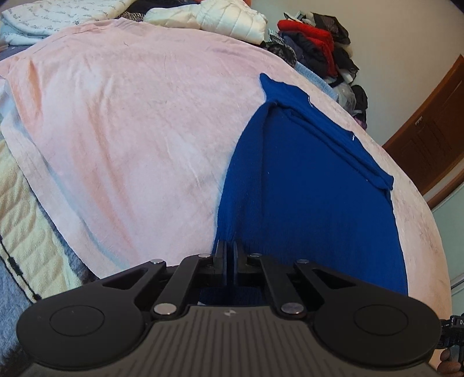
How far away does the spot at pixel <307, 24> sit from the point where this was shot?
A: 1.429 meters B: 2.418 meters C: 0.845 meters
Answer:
A
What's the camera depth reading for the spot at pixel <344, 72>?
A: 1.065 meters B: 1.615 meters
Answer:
B
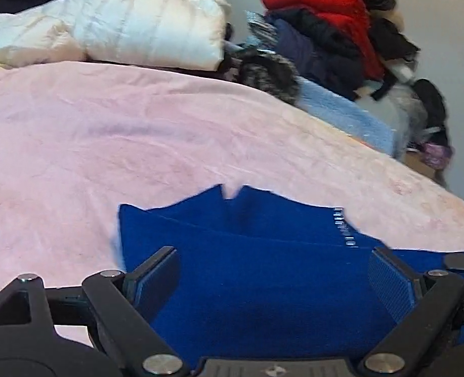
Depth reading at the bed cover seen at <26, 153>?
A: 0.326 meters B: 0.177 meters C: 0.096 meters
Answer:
A
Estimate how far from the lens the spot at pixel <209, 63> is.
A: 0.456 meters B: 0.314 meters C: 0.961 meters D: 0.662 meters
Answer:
D
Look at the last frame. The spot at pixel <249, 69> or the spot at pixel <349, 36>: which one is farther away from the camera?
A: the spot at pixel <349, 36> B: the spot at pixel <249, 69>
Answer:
A
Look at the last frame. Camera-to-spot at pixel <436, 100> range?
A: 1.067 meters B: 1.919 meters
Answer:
B
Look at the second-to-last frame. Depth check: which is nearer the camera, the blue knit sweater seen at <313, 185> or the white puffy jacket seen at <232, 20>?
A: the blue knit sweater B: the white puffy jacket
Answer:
A
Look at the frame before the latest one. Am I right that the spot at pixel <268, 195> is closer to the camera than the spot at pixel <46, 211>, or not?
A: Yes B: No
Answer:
B
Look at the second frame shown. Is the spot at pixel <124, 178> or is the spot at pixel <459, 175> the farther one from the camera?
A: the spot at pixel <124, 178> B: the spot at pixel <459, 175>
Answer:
B
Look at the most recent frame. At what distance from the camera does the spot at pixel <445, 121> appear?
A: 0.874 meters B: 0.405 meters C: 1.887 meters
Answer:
C
